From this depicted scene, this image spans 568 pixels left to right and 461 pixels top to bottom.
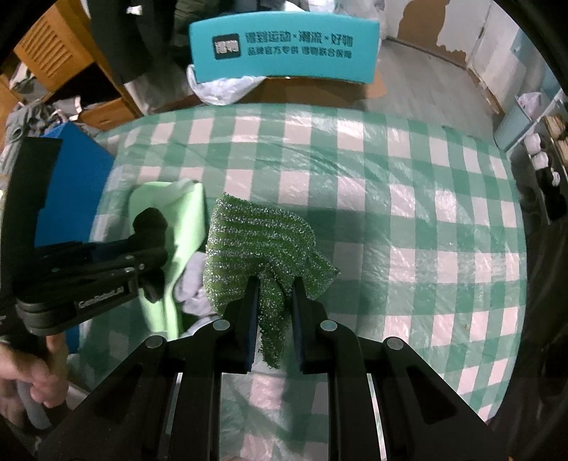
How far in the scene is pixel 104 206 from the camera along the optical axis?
22.9 centimetres

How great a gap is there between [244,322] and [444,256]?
0.22 metres

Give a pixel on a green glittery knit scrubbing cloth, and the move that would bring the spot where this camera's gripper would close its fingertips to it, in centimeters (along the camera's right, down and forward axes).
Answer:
(259, 234), offset (-1.0, -3.4, -0.8)

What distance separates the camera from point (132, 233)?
0.22 metres

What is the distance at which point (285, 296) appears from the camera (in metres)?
0.11

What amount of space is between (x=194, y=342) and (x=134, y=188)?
9.45 inches

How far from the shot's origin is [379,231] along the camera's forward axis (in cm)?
20.4

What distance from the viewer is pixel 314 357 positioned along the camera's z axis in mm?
63

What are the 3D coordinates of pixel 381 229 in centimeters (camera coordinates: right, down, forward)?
(10.8, 0.1, 20.4)

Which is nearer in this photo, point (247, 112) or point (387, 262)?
point (387, 262)

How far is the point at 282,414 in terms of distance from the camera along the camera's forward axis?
0.502 feet

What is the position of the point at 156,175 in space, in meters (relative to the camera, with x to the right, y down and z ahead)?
(-0.146, -0.066, 0.236)

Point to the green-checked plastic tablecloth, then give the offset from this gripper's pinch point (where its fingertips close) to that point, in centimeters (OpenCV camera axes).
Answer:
(408, 213), offset (14.2, -5.4, 7.4)

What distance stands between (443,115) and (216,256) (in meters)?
1.09

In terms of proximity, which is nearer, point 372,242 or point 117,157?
point 372,242

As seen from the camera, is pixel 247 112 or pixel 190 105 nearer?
pixel 247 112

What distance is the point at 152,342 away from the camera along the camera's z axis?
6.3cm

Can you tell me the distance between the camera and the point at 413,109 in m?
0.68

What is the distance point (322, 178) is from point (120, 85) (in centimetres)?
57.0
